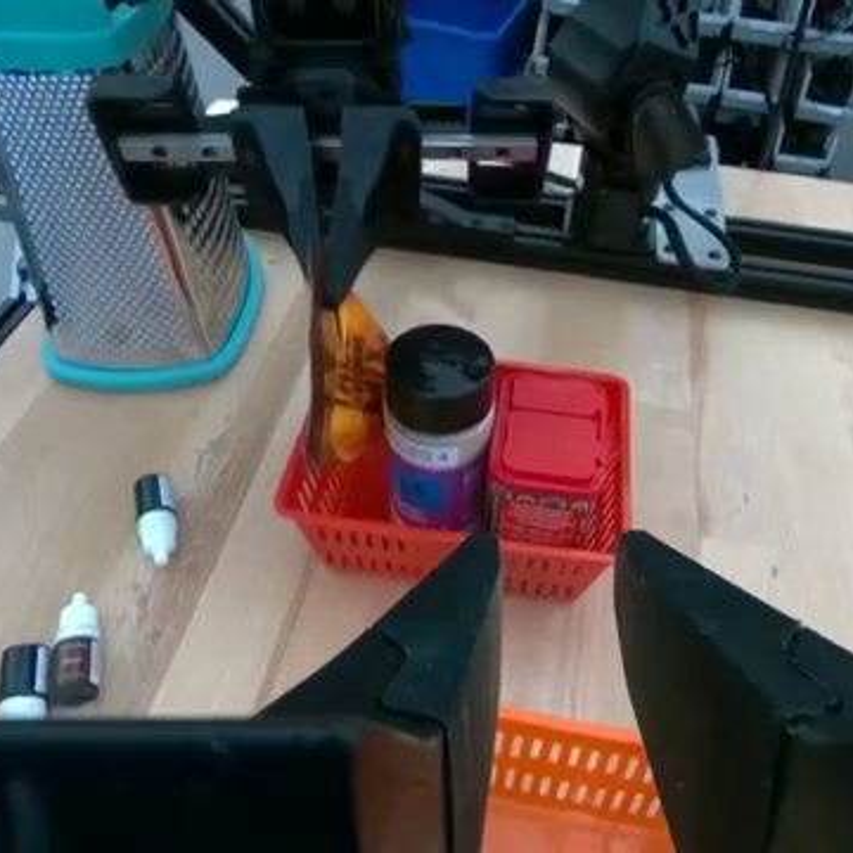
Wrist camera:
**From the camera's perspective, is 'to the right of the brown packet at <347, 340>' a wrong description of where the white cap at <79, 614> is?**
yes

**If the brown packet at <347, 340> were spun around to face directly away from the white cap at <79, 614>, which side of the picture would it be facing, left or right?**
right

